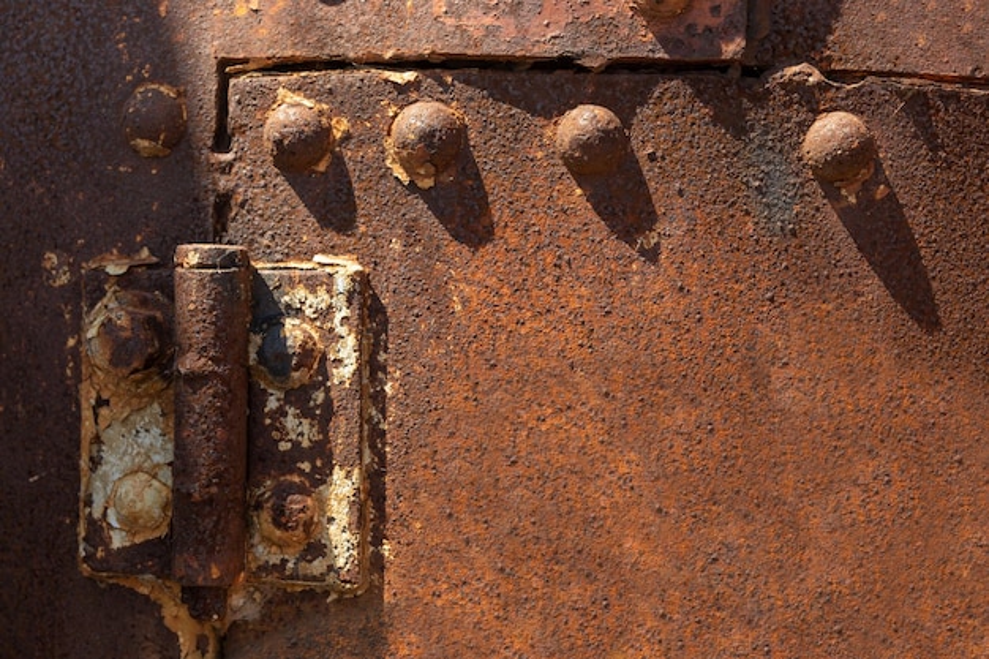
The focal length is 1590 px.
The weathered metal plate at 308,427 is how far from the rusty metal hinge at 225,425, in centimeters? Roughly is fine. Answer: 3
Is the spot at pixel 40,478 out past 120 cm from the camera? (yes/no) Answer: No.
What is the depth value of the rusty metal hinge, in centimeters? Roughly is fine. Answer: 50
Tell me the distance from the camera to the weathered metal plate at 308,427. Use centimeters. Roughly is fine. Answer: 52
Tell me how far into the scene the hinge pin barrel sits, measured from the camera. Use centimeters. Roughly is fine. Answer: 50
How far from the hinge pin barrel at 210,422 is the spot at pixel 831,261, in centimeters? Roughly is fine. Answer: 21
